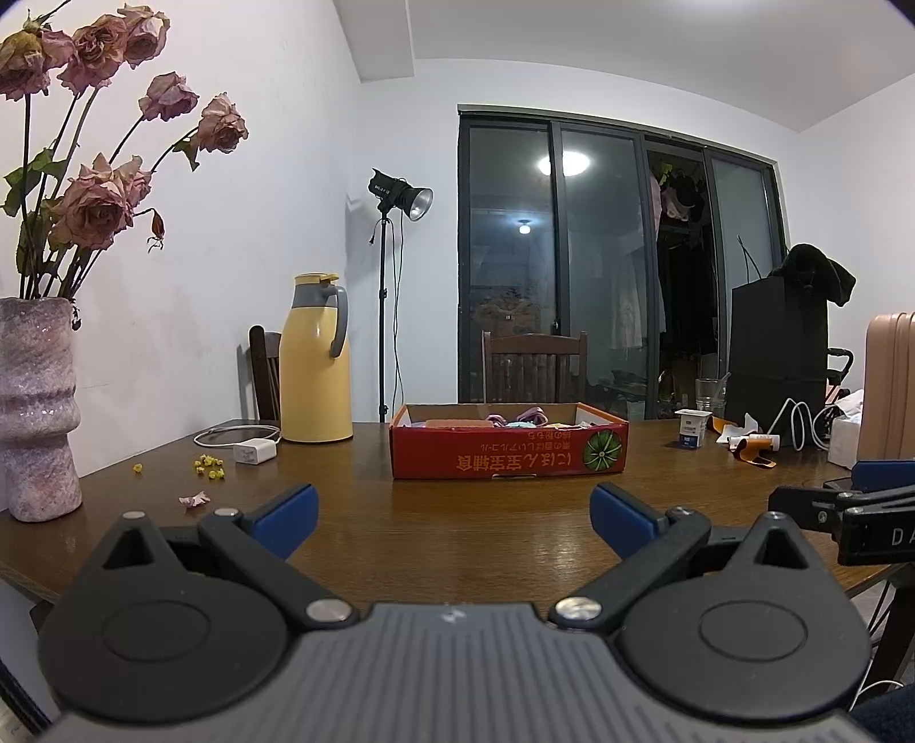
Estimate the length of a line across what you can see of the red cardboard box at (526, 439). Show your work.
Actual size ≈ 32.7 cm
Edge pixels: (390, 442), (627, 438)
Size in pixels = √((627 − 390)² + (442 − 438)²) = 237 px
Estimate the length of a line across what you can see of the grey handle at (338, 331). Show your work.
Actual size ≈ 12.6 cm
Edge pixels: (338, 357), (340, 286)
Size in pixels = √((340 − 338)² + (357 − 286)²) = 71 px
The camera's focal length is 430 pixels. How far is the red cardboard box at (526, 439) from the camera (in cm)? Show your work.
Distance from the camera = focal length × actual size ÷ size in pixels = 430 × 32.7 ÷ 237 = 59.3 cm
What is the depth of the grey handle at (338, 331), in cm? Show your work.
Distance from the camera = focal length × actual size ÷ size in pixels = 430 × 12.6 ÷ 71 = 76.3 cm
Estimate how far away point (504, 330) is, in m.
2.436
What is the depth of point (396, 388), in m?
2.283
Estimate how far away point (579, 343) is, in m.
1.576
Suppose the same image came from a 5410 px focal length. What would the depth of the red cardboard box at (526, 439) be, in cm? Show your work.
Distance from the camera = focal length × actual size ÷ size in pixels = 5410 × 32.7 ÷ 237 = 746.4 cm
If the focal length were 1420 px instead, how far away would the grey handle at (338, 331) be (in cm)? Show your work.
Distance from the camera = focal length × actual size ÷ size in pixels = 1420 × 12.6 ÷ 71 = 252.0 cm
